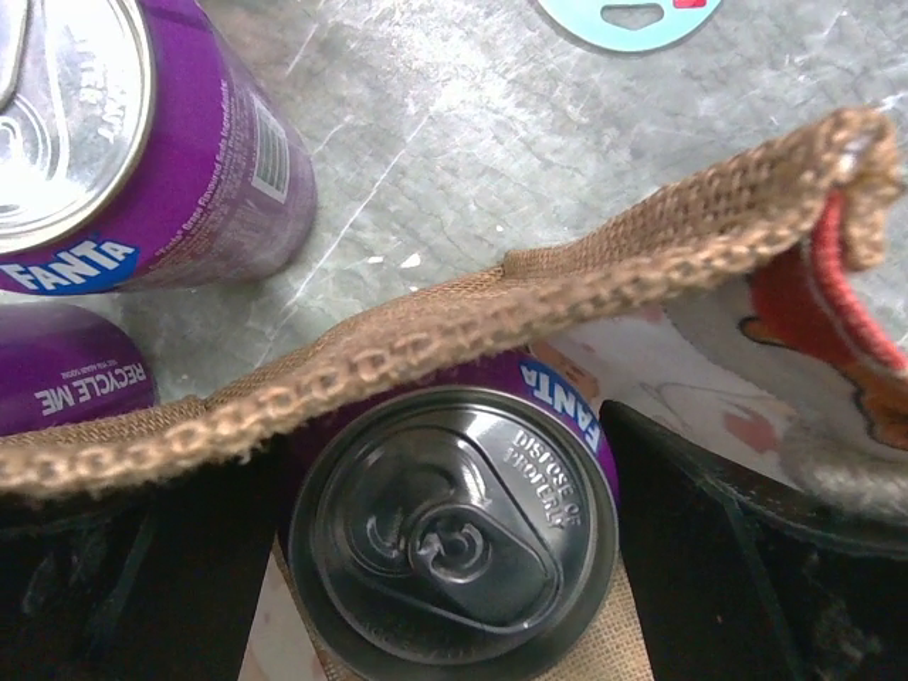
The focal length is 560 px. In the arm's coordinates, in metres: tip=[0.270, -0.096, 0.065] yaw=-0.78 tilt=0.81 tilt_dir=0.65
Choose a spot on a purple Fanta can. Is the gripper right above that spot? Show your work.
Purple Fanta can: pixel (454, 528)
Where the gripper would land: (457, 414)
Gap right in the image ~ -0.009 m
Gap up in the image ~ -0.006 m
Image right, in the arm's axes = (cos(yaw), sin(yaw)) = (cos(-0.78), sin(-0.78)) = (0.711, -0.703)
Image up, in the arm's axes = (-sin(yaw), cos(yaw)) = (0.703, 0.711)
Move = gap right * image right + gap up * image up = -0.009 * (0.711, -0.703) + (-0.006) * (0.703, 0.711) = (-0.011, 0.002) m
New position = tip + move = (0.270, -0.096) + (-0.011, 0.002) = (0.259, -0.094) m
Length of the move = sqrt((-0.011)**2 + 0.002**2) = 0.011 m
Lined up (within 0.02 m)? 0.011 < 0.02, so yes
